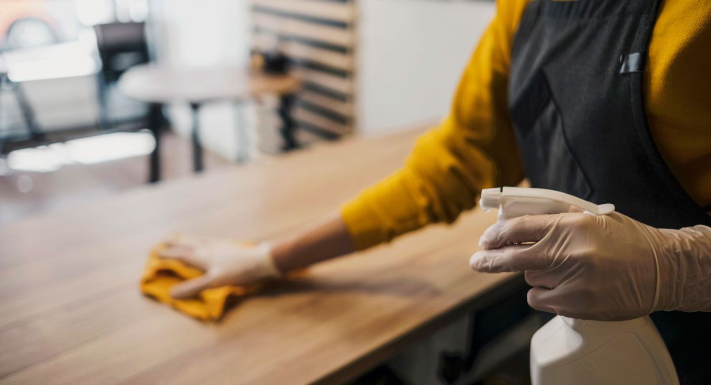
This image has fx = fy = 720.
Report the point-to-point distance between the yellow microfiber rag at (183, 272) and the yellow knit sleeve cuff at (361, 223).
29.0 centimetres
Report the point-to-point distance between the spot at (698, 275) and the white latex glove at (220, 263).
65.6 centimetres
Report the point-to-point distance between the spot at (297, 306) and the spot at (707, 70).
63.3 centimetres
